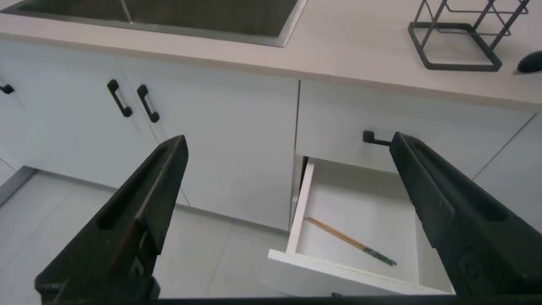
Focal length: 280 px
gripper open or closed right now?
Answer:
The gripper is open, with its fingers spread wide apart.
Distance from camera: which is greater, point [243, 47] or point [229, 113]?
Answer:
point [229, 113]
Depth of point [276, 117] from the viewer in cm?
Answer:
58.2
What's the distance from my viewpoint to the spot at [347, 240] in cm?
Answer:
71.6
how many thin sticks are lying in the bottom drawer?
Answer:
There is one stick in the drawer.
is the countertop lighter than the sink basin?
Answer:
yes, it's lighter
